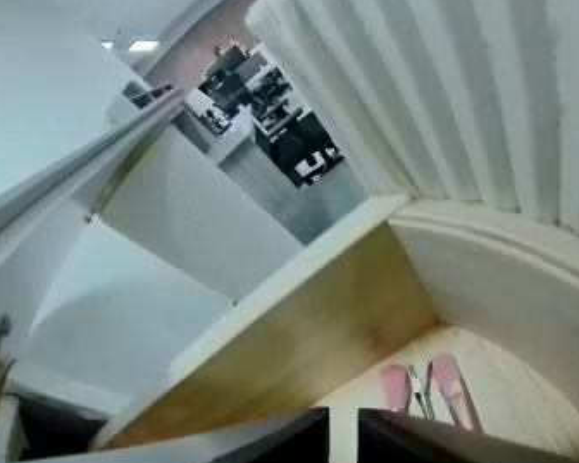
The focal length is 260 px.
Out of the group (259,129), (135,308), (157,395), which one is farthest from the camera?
(259,129)

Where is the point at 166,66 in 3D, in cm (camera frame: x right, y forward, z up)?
(-271.7, 529.6, 357.9)

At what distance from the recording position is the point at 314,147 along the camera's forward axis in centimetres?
163.7

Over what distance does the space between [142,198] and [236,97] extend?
10.501 feet

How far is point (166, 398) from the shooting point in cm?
14.0

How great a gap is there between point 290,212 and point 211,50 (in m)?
5.701

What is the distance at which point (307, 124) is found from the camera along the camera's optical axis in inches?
61.75

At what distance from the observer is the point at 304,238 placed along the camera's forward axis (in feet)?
4.287

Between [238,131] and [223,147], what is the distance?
0.134 meters

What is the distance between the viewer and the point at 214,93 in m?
3.193

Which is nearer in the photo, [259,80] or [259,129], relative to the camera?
[259,129]

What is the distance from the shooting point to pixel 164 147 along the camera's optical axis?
0.561 metres

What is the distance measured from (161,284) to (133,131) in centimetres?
72.7

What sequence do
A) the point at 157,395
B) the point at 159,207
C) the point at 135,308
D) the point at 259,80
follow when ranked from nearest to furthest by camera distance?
the point at 157,395
the point at 159,207
the point at 135,308
the point at 259,80

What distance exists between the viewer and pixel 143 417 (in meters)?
0.147

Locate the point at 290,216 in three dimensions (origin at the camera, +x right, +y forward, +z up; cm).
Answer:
(0.3, 153.2, 8.9)

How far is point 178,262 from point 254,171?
92.4 cm

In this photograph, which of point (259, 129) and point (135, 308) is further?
point (259, 129)

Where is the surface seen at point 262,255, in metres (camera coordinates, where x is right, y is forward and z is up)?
(-0.077, 0.755, -0.068)

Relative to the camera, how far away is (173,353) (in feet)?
2.655

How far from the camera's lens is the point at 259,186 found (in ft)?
5.128

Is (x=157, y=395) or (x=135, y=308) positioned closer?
(x=157, y=395)

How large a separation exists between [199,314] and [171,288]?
0.150 meters
